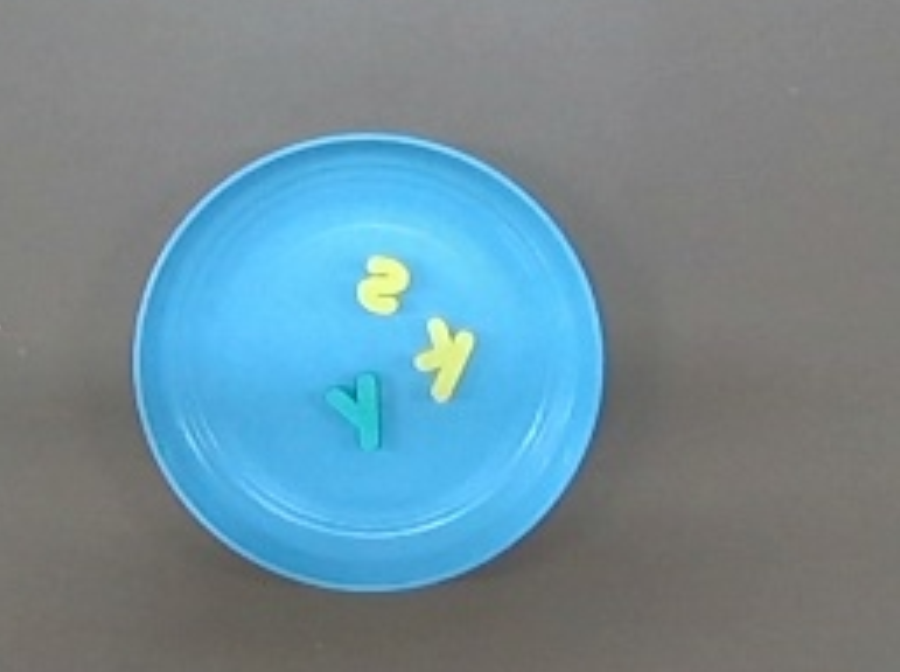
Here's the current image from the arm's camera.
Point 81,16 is 0.0 cm above the table.
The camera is 58.7 cm above the table.
